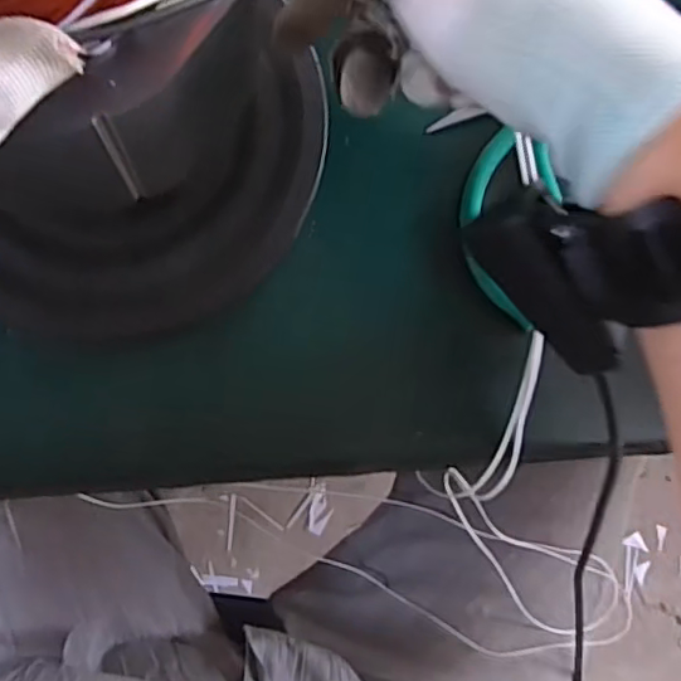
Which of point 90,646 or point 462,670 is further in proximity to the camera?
point 462,670

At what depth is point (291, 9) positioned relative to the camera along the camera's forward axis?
285 mm

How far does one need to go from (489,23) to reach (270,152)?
136 millimetres

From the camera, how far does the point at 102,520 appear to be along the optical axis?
50.0cm

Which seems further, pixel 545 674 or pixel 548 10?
pixel 545 674

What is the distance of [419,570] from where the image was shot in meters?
0.51

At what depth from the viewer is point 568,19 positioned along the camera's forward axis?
0.20 m

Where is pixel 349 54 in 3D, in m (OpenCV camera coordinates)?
(0.002, -0.114, 0.283)

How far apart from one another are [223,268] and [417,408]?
0.11 metres

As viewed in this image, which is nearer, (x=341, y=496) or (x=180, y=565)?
(x=180, y=565)

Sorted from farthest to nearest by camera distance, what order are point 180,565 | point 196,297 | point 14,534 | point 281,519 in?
point 281,519, point 180,565, point 14,534, point 196,297

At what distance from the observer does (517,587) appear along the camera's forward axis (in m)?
0.49

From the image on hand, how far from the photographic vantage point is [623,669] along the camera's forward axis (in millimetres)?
1105

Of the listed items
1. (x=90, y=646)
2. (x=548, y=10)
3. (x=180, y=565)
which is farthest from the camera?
(x=180, y=565)

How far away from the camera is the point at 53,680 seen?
34.6 cm

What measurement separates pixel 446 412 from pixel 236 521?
783 millimetres

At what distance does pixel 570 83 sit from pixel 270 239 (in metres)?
0.15

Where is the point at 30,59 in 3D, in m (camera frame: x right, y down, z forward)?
(-0.077, -0.070, 0.167)

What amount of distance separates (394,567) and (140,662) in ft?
0.62

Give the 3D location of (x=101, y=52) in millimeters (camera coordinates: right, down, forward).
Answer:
(-73, -87, 206)

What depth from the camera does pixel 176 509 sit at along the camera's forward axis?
1020mm

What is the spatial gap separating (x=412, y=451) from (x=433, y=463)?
0.036 feet

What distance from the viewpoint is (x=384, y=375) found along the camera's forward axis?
337 millimetres
